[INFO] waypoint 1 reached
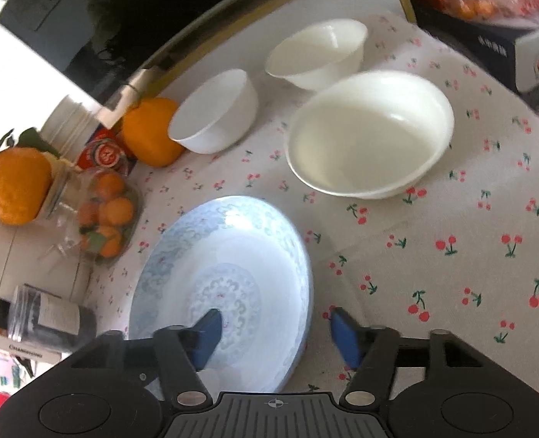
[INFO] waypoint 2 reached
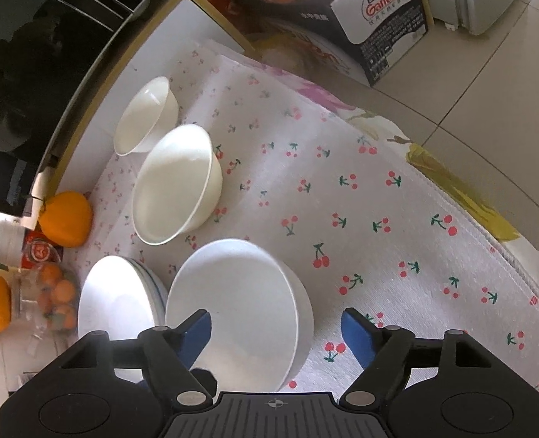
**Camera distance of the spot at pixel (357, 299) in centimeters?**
About 17.7 cm.

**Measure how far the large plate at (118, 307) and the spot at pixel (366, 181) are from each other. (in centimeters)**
About 28.6 cm.

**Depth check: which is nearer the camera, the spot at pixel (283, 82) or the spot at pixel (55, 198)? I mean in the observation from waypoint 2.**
The spot at pixel (283, 82).

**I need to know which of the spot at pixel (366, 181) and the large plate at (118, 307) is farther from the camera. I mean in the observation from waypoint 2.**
The large plate at (118, 307).

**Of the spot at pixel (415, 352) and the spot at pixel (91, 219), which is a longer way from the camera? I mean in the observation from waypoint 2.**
The spot at pixel (91, 219).

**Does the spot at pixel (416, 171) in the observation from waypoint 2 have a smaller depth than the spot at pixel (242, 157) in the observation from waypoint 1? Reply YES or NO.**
YES.

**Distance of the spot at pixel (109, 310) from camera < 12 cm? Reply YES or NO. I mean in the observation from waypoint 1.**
NO.

